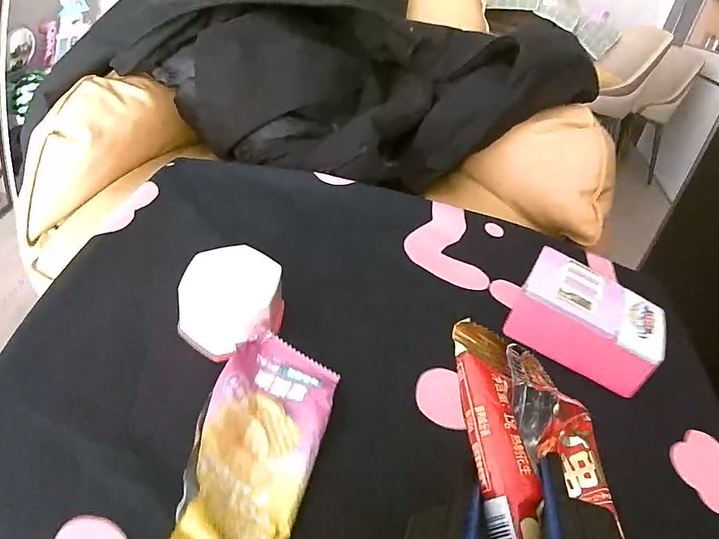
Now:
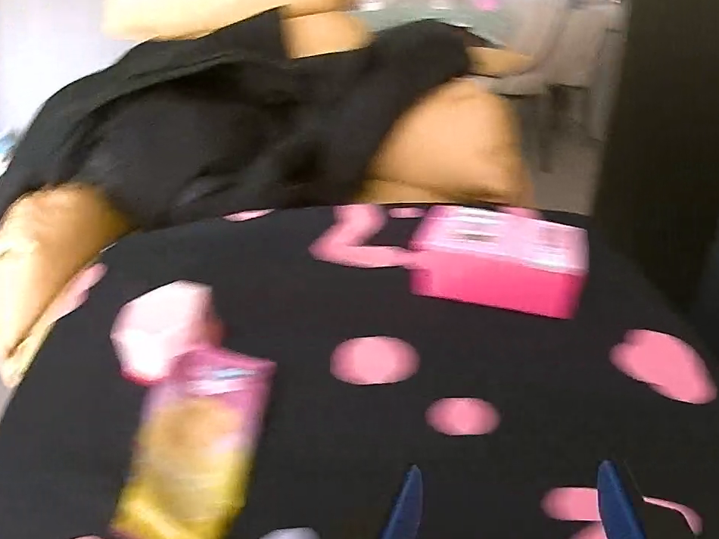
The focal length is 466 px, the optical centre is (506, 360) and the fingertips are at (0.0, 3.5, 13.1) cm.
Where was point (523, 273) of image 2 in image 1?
[610, 350]
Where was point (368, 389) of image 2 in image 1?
[435, 432]
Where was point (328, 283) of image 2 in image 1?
[411, 291]
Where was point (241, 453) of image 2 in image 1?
[294, 474]
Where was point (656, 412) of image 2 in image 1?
[692, 517]
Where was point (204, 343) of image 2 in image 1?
[270, 332]
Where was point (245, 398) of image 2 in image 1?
[305, 411]
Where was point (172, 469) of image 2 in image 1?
[223, 476]
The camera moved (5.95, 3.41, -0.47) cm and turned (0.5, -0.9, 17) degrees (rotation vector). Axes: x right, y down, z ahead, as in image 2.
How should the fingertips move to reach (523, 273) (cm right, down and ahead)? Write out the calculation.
Match in image 1: (610, 350)
Lens distortion: small
Corrected for the turn = (610, 350) rotated by (-0.5, 0.9, -17) degrees = (611, 323)
Shift in x = 611 - 523 = 88 px
Pixels from centre = 611 - 506 = 105 px
Depth = (focal length * move right - pixels from centre * move ahead) / shift = (466 * 5.95 - 105 * (-0.47)) / 88 = (2772.7 - (-49.35)) / 88 = 2822.05 / 88 = 32.1 cm
Right of the camera = (x - centre x) * depth / focal length = (523 - 506) * 32.1 / 466 = 1.2 cm
Down from the camera = (y - centre y) * depth / focal length = (273 - 360) * 32.1 / 466 = -6.0 cm
Offset = (right, down, depth) - fingertips = (1.2, -6.0, 32.1) - (0.0, 3.5, 13.1) = (1.2, -9.5, 19.0) cm
Between the fingers? no
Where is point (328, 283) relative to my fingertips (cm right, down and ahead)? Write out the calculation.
Match in image 1: (411, 291)
Lens distortion: too large to triangulate
Estimated depth ≈ 33.4 cm
Right of the camera ≈ -13.6 cm
Down from the camera ≈ -5.9 cm
Offset = (right, down, depth) - fingertips = (-13.6, -5.9, 33.4) - (0.0, 3.5, 13.1) = (-13.6, -9.4, 20.3) cm
Between the fingers? no
